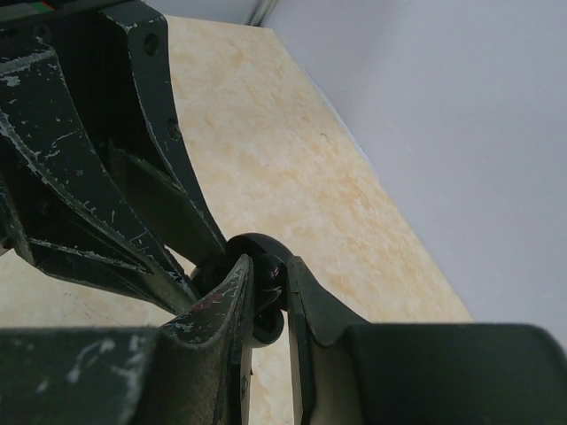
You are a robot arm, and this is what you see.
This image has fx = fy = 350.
Camera-wise, the point at (x=350, y=290) or the point at (x=236, y=88), which is closer?
=> the point at (x=350, y=290)
How far are the point at (x=350, y=290) and the point at (x=236, y=88) from each other?
=> 398 millimeters
Estimate depth: the point at (x=281, y=143).
=> 606 millimeters
What's the depth of the point at (x=355, y=306) in this frame?
=> 509 millimeters
Does the point at (x=453, y=97) appear closer to the camera than the point at (x=15, y=160) in this picture? Yes or no?
=> no
